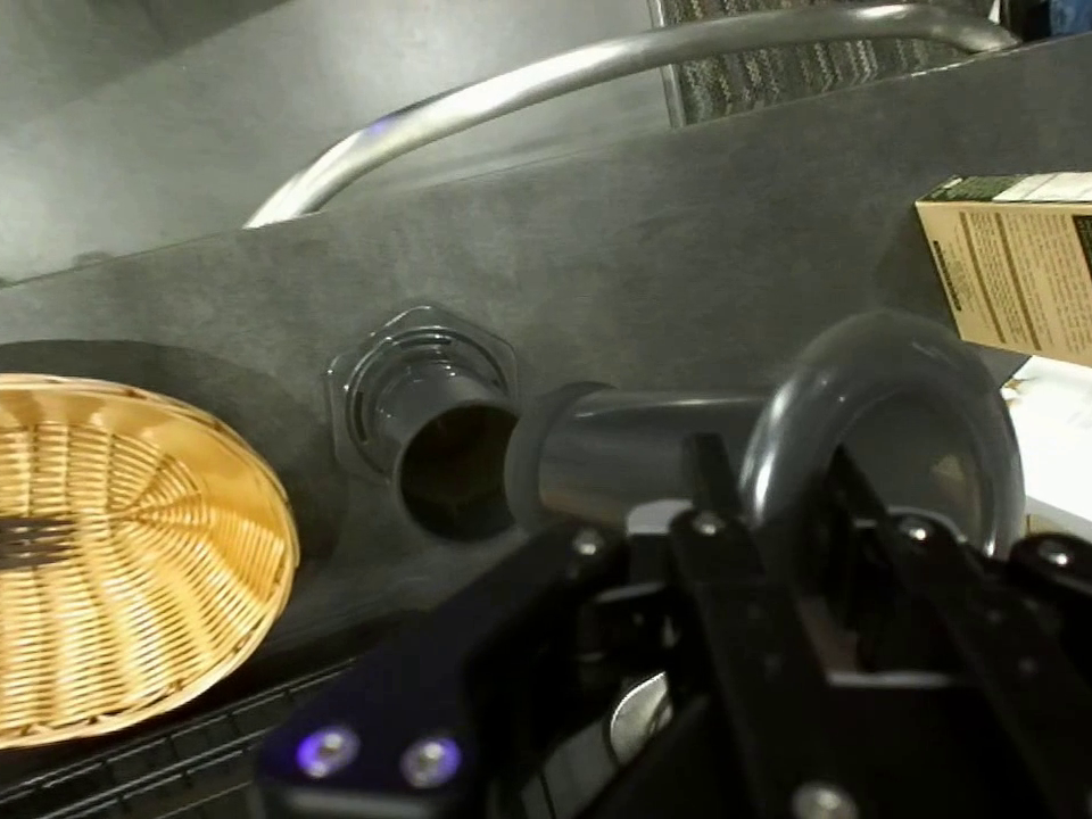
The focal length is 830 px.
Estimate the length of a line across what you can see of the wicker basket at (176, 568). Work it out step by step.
Physical size ≈ 15.4 cm
Opposite edges: (95, 380), (95, 736)
Size in pixels = 736 − 380 = 356 px
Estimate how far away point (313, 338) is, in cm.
40.5
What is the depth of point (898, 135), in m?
0.505
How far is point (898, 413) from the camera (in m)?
0.178
